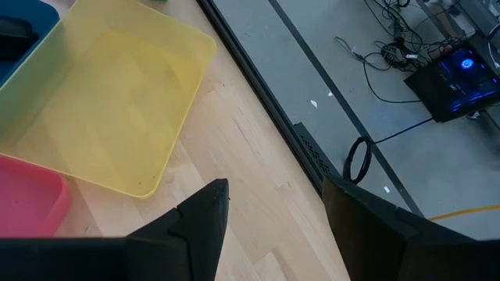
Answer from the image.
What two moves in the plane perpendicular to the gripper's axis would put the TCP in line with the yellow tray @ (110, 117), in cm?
left 20.9cm, down 3.6cm

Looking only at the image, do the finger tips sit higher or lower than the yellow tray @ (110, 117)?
lower

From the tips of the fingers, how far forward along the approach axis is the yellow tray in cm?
24.6cm

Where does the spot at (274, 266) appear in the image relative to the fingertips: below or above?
below

